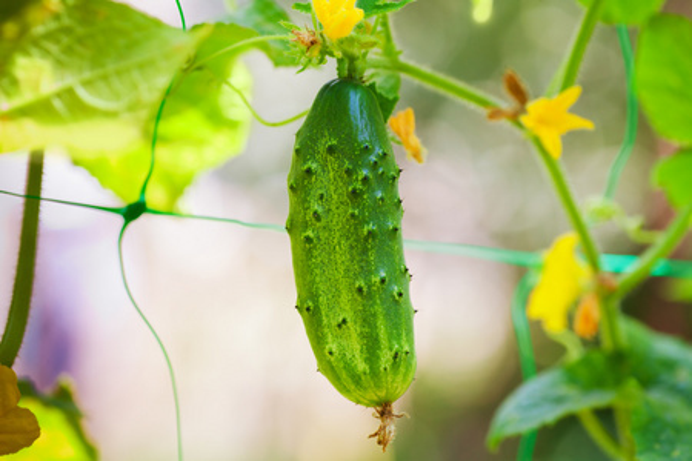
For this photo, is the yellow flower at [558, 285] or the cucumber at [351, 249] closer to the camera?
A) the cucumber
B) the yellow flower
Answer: A) the cucumber
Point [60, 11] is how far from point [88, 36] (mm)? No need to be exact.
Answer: 9 mm.
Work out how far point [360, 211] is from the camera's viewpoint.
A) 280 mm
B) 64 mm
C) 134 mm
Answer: A) 280 mm
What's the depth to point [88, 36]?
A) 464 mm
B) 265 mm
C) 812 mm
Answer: B) 265 mm
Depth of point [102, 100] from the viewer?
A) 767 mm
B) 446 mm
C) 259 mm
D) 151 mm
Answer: C) 259 mm
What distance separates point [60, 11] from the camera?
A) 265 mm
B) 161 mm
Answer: A) 265 mm
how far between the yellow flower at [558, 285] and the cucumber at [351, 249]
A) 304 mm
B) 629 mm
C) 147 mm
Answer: C) 147 mm
